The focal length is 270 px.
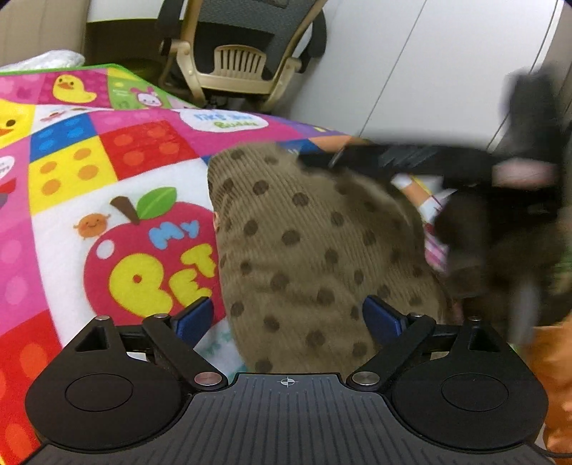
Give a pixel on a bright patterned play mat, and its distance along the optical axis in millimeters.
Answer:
[107,171], 211 millimeters

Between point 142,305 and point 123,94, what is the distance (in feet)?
2.03

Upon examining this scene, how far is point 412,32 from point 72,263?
35.47 inches

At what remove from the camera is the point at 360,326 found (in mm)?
121

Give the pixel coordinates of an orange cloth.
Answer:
(554,375)

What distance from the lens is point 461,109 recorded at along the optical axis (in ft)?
1.70

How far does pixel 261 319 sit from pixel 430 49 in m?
0.80

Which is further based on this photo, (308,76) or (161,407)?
(308,76)

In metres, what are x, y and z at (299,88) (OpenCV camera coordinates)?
(0.047, -0.622, 1.002)

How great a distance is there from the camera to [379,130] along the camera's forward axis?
0.75 meters

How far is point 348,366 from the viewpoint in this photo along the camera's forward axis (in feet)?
0.36

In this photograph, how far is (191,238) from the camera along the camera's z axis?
19.9cm

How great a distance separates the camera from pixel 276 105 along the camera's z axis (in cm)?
112.8

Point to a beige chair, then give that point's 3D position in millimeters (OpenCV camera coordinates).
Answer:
(236, 64), at (-179, -589, 769)

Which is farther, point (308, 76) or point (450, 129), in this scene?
point (308, 76)

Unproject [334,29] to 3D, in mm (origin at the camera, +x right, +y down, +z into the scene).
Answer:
(172, -777, 771)

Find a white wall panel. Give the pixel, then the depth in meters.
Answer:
(411, 64), 0.592 meters

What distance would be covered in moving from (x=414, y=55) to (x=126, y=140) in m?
0.76

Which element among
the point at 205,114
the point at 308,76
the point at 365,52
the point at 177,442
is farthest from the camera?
the point at 308,76

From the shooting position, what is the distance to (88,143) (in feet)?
0.74

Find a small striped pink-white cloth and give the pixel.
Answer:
(435, 246)

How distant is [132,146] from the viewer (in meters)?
0.24
